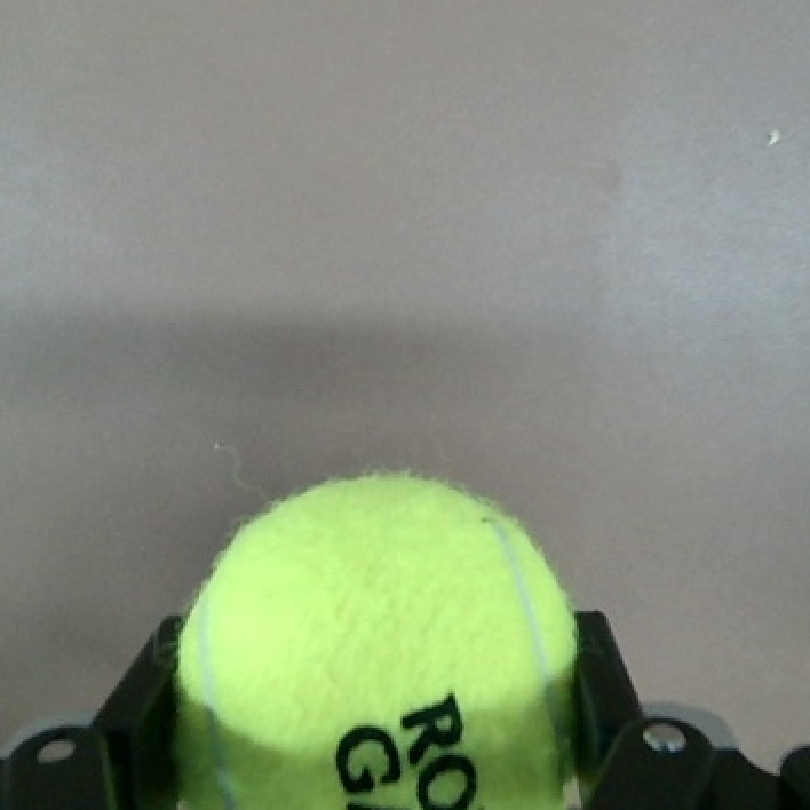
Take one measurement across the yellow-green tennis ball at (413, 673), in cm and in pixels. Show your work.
True span ~ 5.7 cm
Opposite edges: (177, 673), (570, 673)
Apparent span = 570 - 177 = 393 px
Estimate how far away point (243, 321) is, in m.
0.32
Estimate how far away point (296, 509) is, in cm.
13.7
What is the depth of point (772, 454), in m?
0.30
